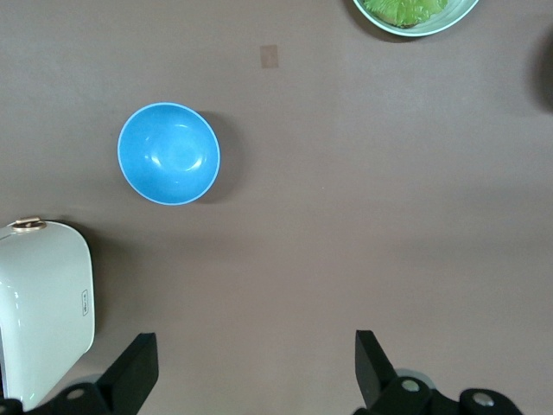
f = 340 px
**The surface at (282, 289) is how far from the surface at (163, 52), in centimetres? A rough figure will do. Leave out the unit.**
39

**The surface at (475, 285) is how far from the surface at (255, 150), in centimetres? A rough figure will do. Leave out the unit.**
42

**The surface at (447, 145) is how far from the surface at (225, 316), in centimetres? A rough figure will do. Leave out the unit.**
44

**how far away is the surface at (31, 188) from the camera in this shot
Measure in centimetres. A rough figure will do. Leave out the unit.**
50

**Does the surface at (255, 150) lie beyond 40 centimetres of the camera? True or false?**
true

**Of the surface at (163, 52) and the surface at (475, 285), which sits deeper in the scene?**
surface at (475, 285)

